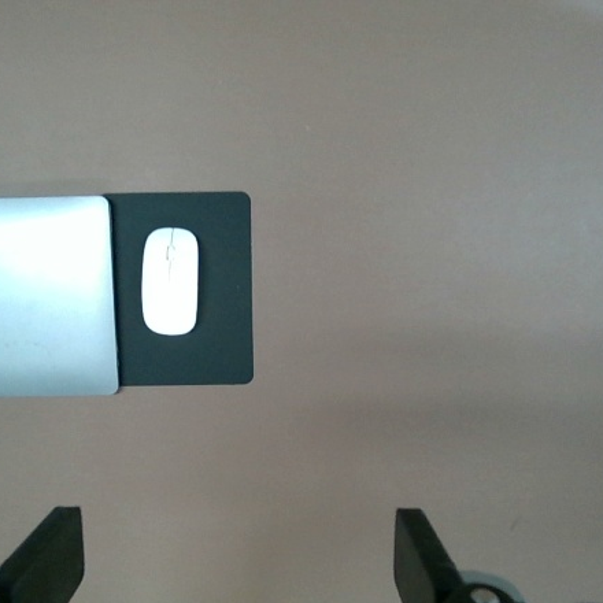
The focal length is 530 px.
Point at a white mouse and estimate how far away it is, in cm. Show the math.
Pixel: (171, 254)
Opposite edges: (169, 228), (169, 335)
Size in the image = 335 − 228 = 107 px
Real size ≈ 11.3 cm
Depth = focal length × real size / size in the image = 530 × 11.3 / 107 = 56.0 cm
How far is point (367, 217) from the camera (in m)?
0.57
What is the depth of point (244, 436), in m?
0.60
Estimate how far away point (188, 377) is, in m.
0.59
